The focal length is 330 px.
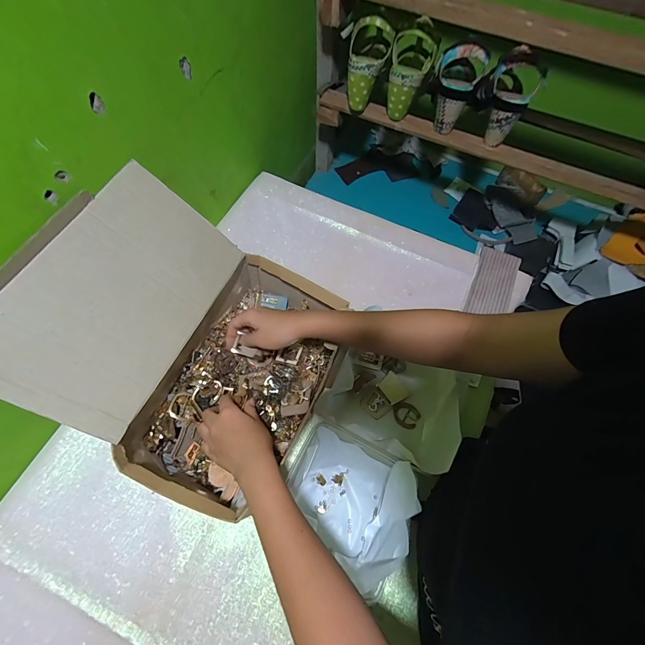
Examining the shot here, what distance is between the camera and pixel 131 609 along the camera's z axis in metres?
0.423

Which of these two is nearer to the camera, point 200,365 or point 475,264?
point 200,365

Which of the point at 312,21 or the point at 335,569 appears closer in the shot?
the point at 335,569

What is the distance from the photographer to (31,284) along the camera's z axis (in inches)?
14.54

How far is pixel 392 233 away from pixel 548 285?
0.433 m

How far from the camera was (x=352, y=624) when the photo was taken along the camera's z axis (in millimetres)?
279

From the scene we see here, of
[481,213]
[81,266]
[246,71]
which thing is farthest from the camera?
[481,213]

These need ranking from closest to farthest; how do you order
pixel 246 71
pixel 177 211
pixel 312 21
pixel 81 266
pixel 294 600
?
pixel 294 600, pixel 81 266, pixel 177 211, pixel 246 71, pixel 312 21

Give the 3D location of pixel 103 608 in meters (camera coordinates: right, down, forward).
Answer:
(-0.277, 0.361, 0.421)

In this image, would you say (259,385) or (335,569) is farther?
(259,385)

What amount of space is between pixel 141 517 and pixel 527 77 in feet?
3.396

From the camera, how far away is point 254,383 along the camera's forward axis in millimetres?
498

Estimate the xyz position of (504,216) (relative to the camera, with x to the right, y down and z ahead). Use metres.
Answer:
(0.494, -0.288, 0.886)

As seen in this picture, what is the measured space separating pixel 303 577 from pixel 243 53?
0.763m

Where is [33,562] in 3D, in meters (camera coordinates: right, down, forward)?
(-0.383, 0.319, 0.443)

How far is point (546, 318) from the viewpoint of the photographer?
0.969 feet

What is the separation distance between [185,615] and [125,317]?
390 millimetres

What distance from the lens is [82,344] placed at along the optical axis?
40.0cm

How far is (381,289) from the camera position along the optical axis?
65.7 cm

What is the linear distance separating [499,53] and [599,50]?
21.3 cm

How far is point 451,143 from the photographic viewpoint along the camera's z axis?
2.249 ft

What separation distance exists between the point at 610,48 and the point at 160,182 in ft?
2.200

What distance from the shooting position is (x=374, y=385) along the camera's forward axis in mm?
551
